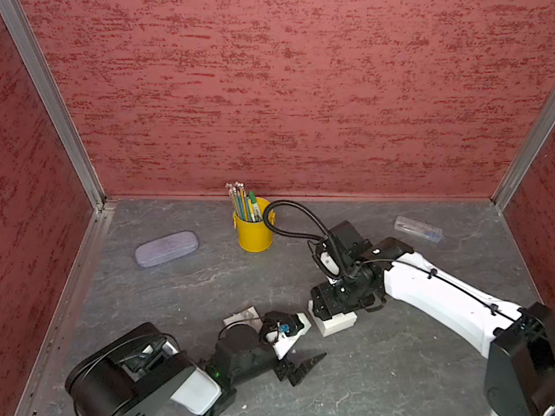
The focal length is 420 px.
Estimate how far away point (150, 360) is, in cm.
55.2
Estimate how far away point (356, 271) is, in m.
0.624
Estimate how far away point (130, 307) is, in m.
1.007
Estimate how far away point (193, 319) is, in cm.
99.3
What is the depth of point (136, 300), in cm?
102.0
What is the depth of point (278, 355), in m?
0.794
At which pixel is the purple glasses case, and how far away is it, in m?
(165, 248), 1.074 m
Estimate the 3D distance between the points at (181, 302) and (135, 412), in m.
0.551
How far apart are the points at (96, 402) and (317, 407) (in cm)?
51.0
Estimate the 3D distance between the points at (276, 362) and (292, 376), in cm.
5.1
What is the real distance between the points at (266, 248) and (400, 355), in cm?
42.7
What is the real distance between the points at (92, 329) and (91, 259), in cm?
23.8
